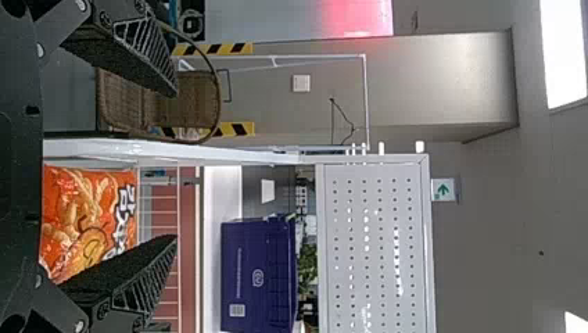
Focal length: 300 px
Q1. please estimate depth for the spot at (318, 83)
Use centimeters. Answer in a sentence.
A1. The spot at (318, 83) appears at a camera distance of 223.8cm.

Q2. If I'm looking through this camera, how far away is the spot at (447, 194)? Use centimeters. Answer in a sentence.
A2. The spot at (447, 194) has a depth from the camera of 301.5cm.

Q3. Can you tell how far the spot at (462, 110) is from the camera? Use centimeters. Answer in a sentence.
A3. The camera sees the spot at (462, 110) at a depth of 211.6cm.

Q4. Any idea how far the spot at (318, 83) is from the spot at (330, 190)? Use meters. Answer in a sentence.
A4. Going straight from the spot at (318, 83) to the spot at (330, 190) covers 1.498m.

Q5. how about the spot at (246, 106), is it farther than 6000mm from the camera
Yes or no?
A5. no

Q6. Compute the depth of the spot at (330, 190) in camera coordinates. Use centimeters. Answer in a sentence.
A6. In this image, the depth of the spot at (330, 190) is roughly 90.6cm.

